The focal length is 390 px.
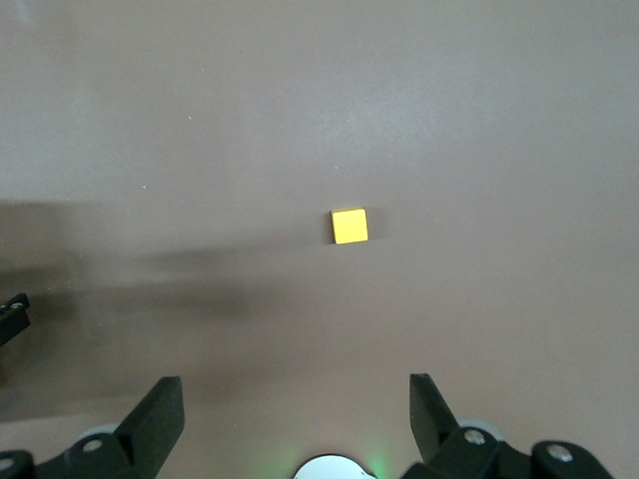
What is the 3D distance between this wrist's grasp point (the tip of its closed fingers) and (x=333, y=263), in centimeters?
49.5

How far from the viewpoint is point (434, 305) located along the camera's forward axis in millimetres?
672

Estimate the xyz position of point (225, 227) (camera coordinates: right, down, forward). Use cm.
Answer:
(-16.1, -2.3, 64.4)

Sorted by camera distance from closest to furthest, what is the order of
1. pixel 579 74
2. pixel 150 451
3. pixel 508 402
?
1. pixel 150 451
2. pixel 579 74
3. pixel 508 402

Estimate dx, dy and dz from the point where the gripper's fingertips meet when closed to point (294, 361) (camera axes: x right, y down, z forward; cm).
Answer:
(-3.9, 15.6, 52.6)

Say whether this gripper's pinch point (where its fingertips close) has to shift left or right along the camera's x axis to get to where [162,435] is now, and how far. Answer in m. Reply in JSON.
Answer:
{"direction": "left", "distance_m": 0.043}

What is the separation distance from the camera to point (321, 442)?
72.1 centimetres

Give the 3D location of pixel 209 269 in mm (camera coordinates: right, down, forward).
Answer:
(-192, 49, 657)

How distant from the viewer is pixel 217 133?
0.615m

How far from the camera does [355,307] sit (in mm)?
672

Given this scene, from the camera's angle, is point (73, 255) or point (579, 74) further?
point (73, 255)

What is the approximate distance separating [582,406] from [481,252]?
363mm

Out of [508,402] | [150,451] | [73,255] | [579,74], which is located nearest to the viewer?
[150,451]

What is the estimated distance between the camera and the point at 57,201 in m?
0.633

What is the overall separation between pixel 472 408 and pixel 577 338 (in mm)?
226

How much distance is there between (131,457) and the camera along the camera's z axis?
0.111m

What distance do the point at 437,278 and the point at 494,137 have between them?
250 millimetres

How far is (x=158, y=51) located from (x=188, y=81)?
62 millimetres

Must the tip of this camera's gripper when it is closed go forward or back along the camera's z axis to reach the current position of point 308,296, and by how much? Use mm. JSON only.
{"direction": "forward", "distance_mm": 504}

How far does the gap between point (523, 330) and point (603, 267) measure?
172 mm

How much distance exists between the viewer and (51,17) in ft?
1.908

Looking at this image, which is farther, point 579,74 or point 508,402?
point 508,402

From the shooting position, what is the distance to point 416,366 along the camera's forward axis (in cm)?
69.4

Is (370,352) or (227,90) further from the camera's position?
(370,352)

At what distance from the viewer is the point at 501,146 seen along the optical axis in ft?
2.042

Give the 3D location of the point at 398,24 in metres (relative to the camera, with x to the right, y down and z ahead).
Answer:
(0.118, -0.332, 0.587)
